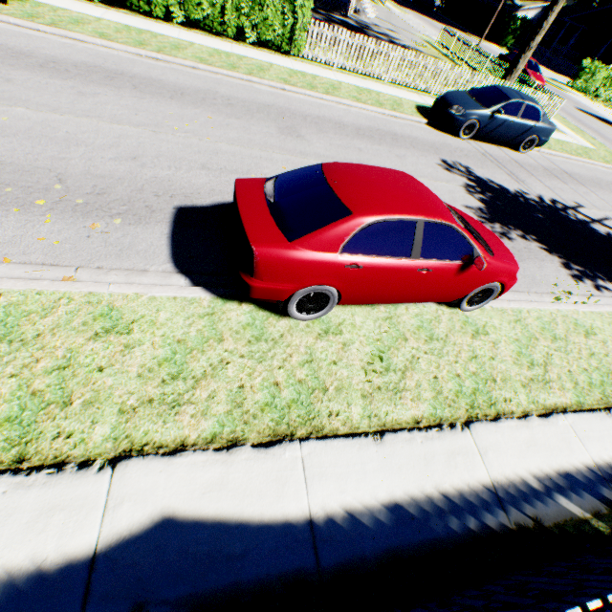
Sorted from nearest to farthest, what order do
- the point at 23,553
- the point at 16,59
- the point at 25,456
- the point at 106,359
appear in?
1. the point at 23,553
2. the point at 25,456
3. the point at 106,359
4. the point at 16,59

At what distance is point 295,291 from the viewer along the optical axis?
3770 mm

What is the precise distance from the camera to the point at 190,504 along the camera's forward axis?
2742 millimetres

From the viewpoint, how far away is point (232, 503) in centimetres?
282

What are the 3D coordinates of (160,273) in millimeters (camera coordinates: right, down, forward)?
(-2068, -468, 4340)

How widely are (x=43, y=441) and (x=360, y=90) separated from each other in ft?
46.0

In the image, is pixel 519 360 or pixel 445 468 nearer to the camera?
pixel 445 468

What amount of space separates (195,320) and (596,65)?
148 feet

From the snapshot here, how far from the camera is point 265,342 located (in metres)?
3.94

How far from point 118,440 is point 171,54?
1105 centimetres

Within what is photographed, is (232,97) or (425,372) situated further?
(232,97)

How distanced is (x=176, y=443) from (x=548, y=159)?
1725 centimetres

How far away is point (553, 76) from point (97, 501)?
169ft

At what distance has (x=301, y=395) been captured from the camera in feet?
11.9

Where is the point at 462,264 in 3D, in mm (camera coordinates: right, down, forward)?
(2225, -592, 4355)

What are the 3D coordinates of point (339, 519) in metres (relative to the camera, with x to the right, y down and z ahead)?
(0.33, 2.07, 2.96)

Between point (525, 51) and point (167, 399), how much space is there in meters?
22.8

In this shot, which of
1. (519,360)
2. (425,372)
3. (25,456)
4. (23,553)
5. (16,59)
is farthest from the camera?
(16,59)

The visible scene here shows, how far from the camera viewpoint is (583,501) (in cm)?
372

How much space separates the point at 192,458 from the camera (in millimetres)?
2961

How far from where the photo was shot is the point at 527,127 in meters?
11.7

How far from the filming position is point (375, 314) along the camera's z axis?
15.6 feet

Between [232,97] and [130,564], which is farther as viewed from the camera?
[232,97]
